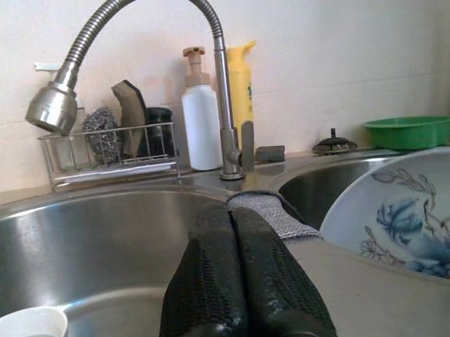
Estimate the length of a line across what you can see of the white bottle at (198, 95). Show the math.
Real size: about 19.0 cm
Endpoints: (193, 47), (208, 169)
Size in pixels = sqrt((208 - 193)^2 + (169 - 47)^2) = 123 px
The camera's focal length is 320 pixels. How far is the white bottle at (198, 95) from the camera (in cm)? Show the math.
Distance from the camera = focal length * real size / size in pixels = 320 * 19.0 / 123 = 49.4 cm
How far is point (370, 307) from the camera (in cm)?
15.2
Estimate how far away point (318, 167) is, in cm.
50.1
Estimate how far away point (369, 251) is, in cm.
30.6
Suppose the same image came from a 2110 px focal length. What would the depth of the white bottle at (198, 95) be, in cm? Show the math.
Distance from the camera = focal length * real size / size in pixels = 2110 * 19.0 / 123 = 325.9 cm
